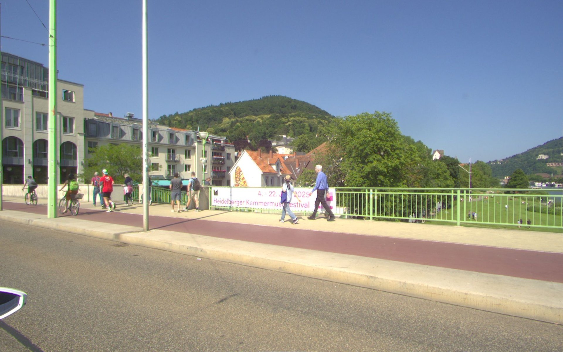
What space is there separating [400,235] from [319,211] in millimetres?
3387

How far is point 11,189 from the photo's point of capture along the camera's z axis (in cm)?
2642

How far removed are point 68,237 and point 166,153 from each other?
45642 millimetres

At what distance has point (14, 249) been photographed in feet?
22.0

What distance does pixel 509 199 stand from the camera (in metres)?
7.52

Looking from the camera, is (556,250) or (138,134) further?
(138,134)

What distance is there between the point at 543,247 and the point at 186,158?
5394cm

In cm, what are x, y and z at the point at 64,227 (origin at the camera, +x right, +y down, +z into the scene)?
(-709, 145, 940)

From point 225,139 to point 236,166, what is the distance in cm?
1300

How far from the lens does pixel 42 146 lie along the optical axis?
37493mm

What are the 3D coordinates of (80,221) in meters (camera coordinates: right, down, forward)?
(-6.98, 1.32, 9.99)

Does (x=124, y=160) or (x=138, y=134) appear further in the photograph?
(x=138, y=134)

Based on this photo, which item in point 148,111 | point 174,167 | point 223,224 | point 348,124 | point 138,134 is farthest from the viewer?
point 174,167

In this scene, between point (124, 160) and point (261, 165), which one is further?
point (261, 165)

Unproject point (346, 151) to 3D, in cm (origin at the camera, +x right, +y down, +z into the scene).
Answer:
(696, -306, 3116)

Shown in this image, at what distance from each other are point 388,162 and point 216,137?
42618mm

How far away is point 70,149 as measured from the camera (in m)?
39.9

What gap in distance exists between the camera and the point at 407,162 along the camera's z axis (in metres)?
30.0

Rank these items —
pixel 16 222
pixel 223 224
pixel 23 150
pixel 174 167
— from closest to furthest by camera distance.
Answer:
pixel 223 224 → pixel 16 222 → pixel 23 150 → pixel 174 167

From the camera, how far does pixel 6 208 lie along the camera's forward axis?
47.7ft

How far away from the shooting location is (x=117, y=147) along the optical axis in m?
37.5

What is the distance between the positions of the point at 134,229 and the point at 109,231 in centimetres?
62

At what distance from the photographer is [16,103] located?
34991 millimetres
